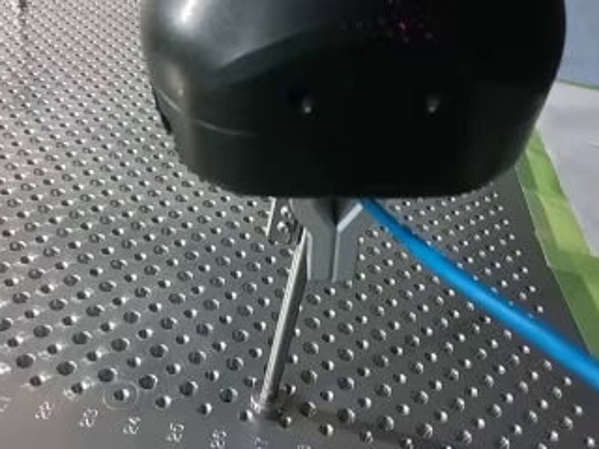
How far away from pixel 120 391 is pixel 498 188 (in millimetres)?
370

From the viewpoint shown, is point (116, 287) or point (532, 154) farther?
point (532, 154)

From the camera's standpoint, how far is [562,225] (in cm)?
47.5

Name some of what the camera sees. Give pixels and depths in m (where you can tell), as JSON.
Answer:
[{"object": "blue cable", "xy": [521, 324]}, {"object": "thin upright post", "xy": [283, 324], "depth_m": 0.245}]

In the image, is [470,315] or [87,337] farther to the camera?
[470,315]

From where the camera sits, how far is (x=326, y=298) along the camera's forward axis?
35.0 cm

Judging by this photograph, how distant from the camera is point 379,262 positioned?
0.389 meters

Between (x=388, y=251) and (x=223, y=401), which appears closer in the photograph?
(x=223, y=401)

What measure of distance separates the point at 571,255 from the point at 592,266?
16mm

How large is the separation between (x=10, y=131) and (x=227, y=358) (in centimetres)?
27.1

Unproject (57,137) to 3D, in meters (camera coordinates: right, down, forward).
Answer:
(-0.189, -0.068, 0.444)

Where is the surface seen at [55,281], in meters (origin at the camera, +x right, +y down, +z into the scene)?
(-0.139, 0.032, 0.320)

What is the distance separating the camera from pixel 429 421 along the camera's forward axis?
29.0 cm

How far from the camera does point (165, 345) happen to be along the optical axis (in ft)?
0.979

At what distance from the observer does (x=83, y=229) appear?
361 mm

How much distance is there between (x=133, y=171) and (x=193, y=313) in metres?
0.151

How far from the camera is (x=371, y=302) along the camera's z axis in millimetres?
356

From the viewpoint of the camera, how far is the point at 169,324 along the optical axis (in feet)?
1.035
